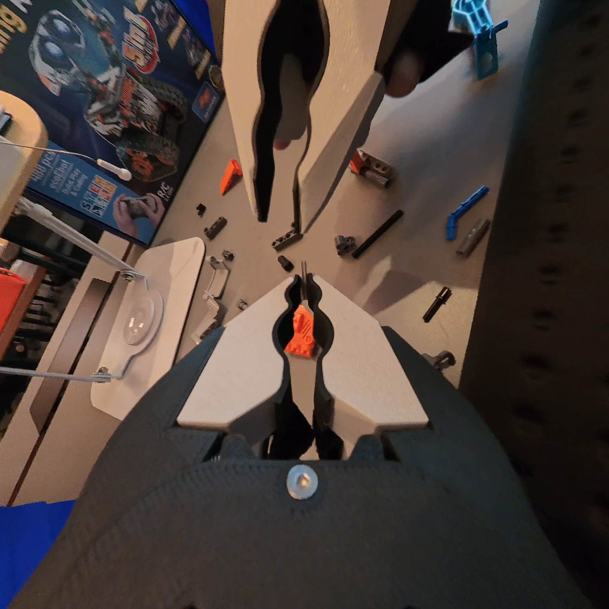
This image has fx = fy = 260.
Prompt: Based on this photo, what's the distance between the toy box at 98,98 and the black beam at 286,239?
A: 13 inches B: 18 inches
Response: A

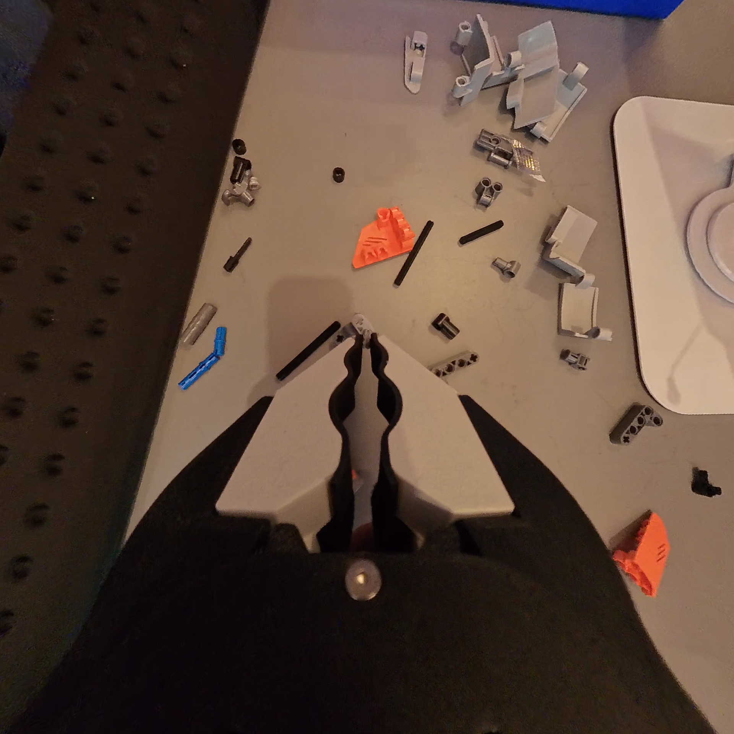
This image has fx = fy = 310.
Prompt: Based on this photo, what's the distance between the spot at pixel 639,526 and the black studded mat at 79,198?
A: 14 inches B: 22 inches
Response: A

